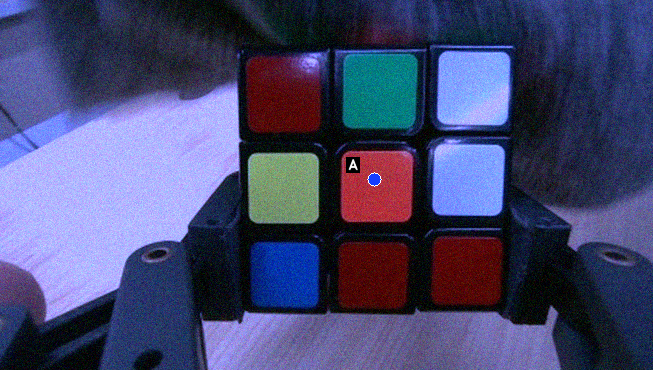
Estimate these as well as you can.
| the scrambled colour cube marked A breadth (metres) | 0.06 |
